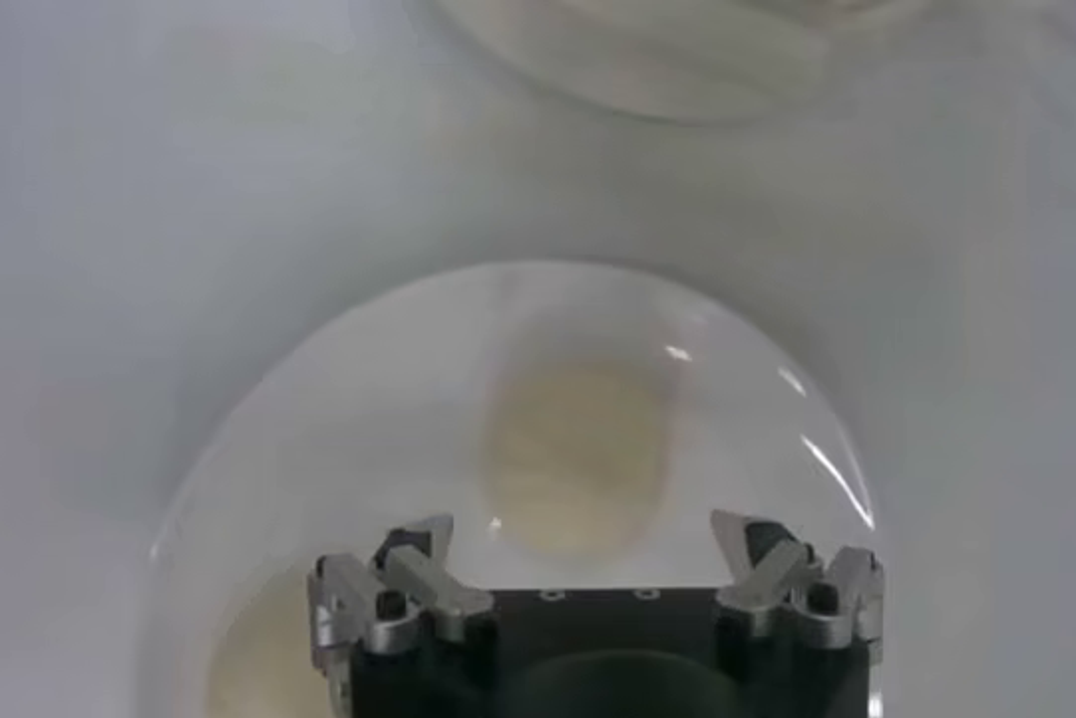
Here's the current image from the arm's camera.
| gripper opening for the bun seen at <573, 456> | 7.5 cm |
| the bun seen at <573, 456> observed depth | 27.4 cm |
